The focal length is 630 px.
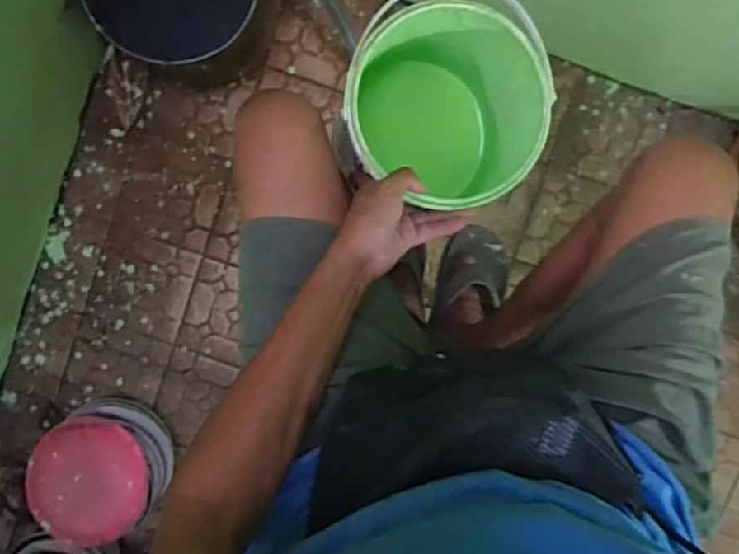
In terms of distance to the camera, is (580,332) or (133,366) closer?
(580,332)

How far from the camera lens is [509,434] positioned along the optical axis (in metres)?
0.421

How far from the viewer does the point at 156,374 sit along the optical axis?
134.3 cm

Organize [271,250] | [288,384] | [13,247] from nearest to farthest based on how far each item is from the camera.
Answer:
[288,384], [271,250], [13,247]

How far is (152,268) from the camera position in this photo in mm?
1317

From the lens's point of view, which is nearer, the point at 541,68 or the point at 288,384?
the point at 288,384

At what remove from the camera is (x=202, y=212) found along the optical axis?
1299 millimetres

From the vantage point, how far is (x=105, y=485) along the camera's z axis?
3.875 ft

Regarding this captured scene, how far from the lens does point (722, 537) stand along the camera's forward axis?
144.9 cm

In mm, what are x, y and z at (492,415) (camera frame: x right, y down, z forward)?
(79, 89, 417)

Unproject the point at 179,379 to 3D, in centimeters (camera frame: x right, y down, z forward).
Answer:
(-40.6, 21.9, 133.9)

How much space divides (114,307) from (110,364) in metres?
0.122

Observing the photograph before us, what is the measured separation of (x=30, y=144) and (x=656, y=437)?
103.4 cm

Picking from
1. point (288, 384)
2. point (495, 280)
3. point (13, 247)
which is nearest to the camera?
point (288, 384)

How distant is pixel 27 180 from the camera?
42.98 inches

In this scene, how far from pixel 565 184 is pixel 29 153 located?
3.342ft

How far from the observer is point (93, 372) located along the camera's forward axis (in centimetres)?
132.9

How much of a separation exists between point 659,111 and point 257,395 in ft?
3.727

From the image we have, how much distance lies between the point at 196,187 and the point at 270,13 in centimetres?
38.3

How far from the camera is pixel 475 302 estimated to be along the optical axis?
943mm

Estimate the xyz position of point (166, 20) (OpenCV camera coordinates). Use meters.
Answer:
(-0.351, -0.444, 1.060)

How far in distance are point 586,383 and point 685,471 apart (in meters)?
0.094

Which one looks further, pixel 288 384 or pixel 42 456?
pixel 42 456
